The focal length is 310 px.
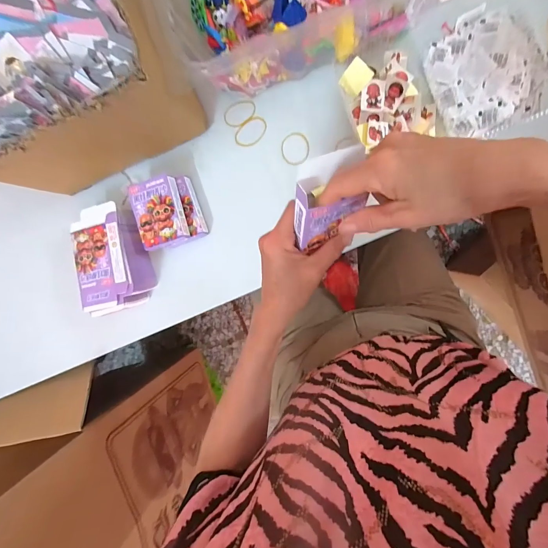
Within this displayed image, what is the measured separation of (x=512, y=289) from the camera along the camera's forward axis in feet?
2.379

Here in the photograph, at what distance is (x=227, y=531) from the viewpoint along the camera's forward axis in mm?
243

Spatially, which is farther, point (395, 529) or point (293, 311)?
point (293, 311)

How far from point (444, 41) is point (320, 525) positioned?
21.41 inches

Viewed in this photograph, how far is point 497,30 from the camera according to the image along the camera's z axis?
35.0cm

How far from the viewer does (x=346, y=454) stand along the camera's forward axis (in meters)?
0.259

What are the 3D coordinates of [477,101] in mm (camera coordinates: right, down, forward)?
(263, -223, 374)

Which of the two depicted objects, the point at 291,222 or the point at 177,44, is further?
the point at 177,44

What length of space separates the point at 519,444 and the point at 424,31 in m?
0.481

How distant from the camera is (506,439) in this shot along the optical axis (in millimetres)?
211

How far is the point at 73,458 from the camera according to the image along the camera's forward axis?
20.20 inches

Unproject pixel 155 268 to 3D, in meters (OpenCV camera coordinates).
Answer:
(-0.186, -0.010, 0.501)

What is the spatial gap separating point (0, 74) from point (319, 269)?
50.1cm

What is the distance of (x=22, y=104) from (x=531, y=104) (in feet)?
2.027

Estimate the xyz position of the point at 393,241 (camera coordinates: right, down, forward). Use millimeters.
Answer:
(208, -58, 516)

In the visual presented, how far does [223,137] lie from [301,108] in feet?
0.399

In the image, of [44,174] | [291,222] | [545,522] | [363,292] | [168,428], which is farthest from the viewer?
[168,428]

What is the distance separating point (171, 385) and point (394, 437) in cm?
70.6

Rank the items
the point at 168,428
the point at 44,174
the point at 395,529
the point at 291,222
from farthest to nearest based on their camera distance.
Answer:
1. the point at 168,428
2. the point at 44,174
3. the point at 291,222
4. the point at 395,529

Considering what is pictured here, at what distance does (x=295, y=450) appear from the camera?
26.6cm

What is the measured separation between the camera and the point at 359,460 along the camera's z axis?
25.5cm

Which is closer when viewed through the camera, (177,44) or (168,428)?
(177,44)

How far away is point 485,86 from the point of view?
36.7 cm
